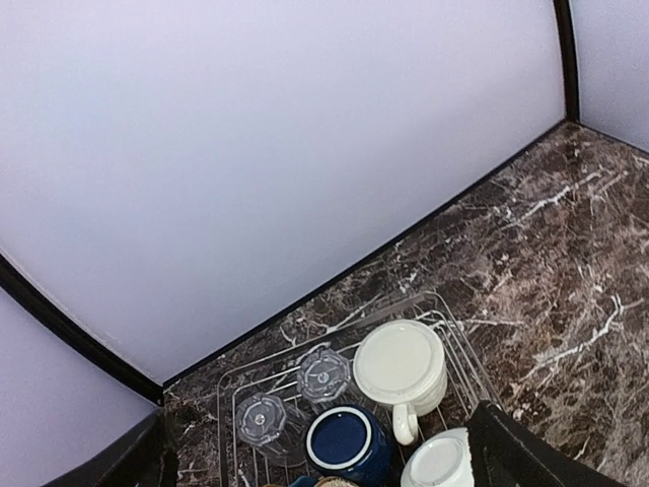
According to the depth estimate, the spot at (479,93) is 58.0 centimetres from the camera.
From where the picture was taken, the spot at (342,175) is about 56.5 centimetres away.
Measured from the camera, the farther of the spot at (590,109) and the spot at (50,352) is the spot at (590,109).
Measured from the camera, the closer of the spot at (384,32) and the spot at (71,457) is the spot at (71,457).
